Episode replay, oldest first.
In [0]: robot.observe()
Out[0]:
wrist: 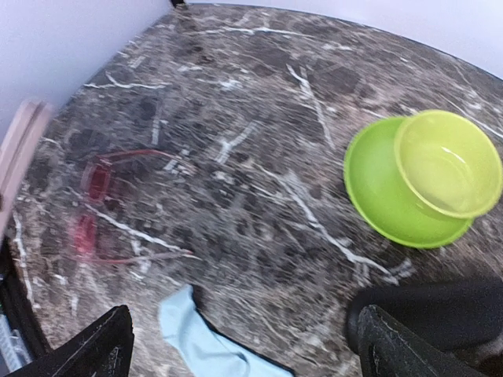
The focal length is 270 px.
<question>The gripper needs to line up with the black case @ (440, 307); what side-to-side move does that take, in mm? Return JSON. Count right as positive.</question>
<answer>{"right_mm": 156}</answer>
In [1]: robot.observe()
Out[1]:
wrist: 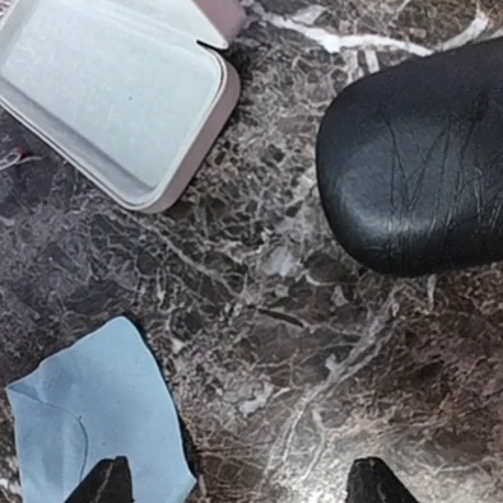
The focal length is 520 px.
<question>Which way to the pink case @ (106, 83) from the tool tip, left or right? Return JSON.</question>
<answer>{"estimate": "left"}</answer>
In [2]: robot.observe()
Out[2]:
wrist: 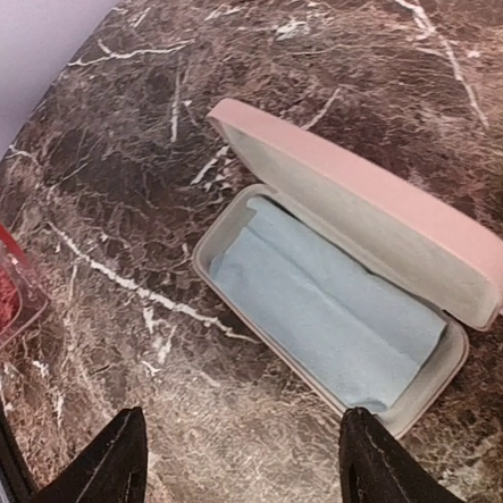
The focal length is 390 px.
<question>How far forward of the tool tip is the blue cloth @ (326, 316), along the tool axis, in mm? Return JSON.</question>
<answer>{"estimate_mm": 100}</answer>
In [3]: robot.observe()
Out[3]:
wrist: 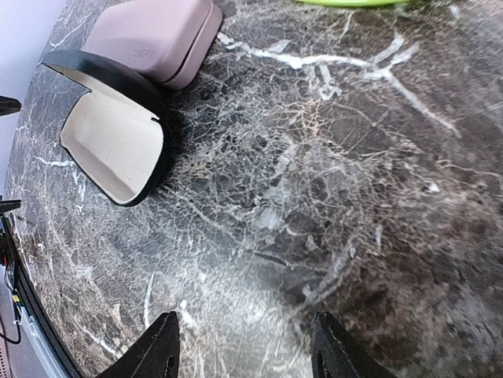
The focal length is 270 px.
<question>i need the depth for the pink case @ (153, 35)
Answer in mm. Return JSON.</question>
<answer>{"estimate_mm": 150}</answer>
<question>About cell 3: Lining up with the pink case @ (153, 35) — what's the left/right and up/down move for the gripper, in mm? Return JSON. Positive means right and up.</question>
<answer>{"right_mm": -60, "up_mm": 113}</answer>
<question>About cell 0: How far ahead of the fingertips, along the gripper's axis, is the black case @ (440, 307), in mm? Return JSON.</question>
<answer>{"estimate_mm": 44}</answer>
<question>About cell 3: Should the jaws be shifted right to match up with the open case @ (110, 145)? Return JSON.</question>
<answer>{"estimate": false}</answer>
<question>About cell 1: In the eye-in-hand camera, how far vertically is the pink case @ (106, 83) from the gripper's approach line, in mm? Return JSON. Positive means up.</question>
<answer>{"up_mm": 45}</answer>
